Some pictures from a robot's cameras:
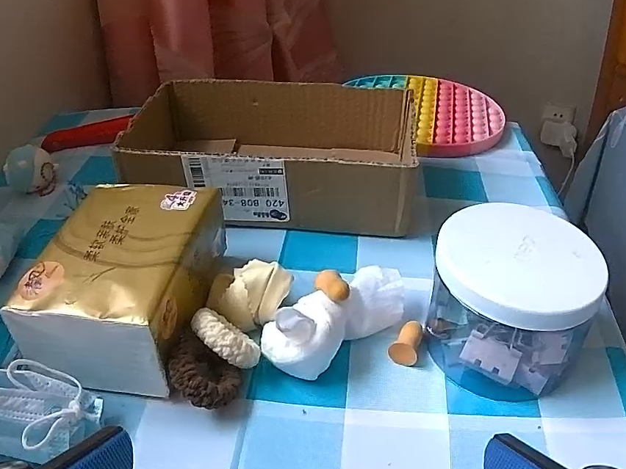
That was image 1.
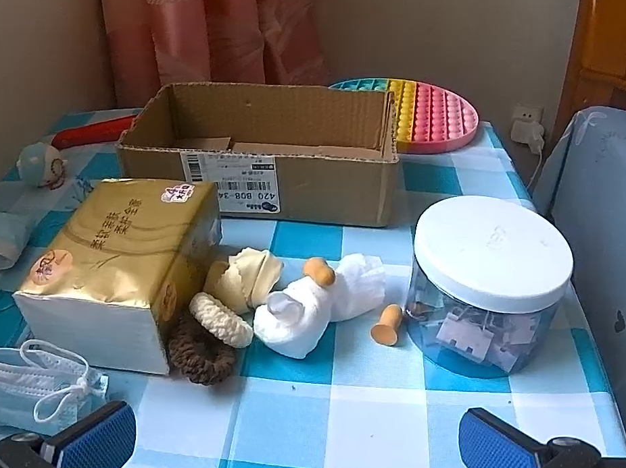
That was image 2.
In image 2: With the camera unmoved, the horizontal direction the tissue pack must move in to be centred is right.
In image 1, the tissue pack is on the left.
